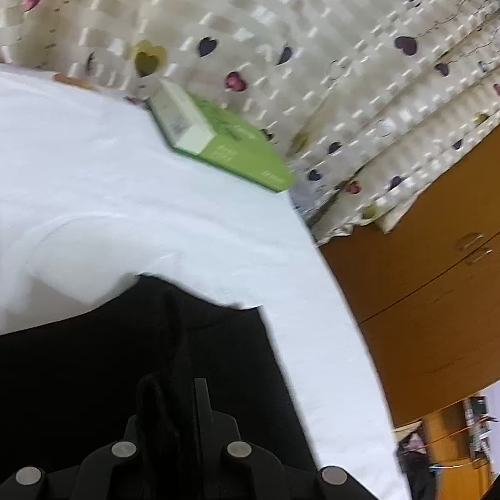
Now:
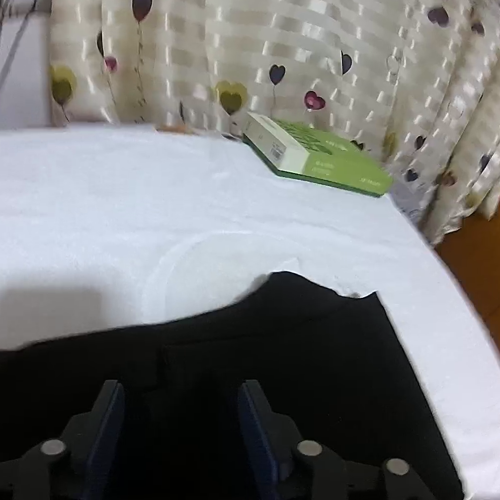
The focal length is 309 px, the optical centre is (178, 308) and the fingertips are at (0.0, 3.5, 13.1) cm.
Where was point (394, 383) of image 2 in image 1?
[268, 408]
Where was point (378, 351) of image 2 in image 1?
[254, 369]
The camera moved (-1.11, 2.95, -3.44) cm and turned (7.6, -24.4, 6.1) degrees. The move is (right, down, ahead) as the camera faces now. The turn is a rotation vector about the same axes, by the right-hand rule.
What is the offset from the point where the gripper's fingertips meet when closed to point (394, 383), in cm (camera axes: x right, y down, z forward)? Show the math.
Match in image 1: (268, 408)
Lens distortion: too large to triangulate
Depth by eye ≈ 18.8 cm
Right of the camera ≈ 16.4 cm
Down from the camera ≈ 5.7 cm
From the fingertips = (right, down, depth) − fingertips = (16.4, 5.7, 18.8) − (0.0, 3.5, 13.1) = (16.4, 2.2, 5.7) cm
Is that point where the fingertips would close? no
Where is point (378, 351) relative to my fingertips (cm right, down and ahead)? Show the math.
Match in image 1: (254, 369)
Lens distortion: large, but it has little effect on this depth
Without the rotation = (254, 369) rotated by (-7.6, 24.4, -6.1) degrees = (440, 415)
Shift in y = 415 − 351 = 64 px
Pixels from centre = 415 − 308 = 107 px
Depth = (focal length × move down − pixels from centre × move ahead) / shift = (309 × 2.95 − 107 × (-3.44)) / 64 = (911.55 − (-368.08)) / 64 = 1279.63 / 64 = 20.0 cm
Right of the camera ≈ 15.4 cm
Down from the camera ≈ 3.3 cm
From the fingertips = (right, down, depth) − fingertips = (15.4, 3.3, 20.0) − (0.0, 3.5, 13.1) = (15.4, -0.2, 6.9) cm
Is that point where the fingertips would close? no
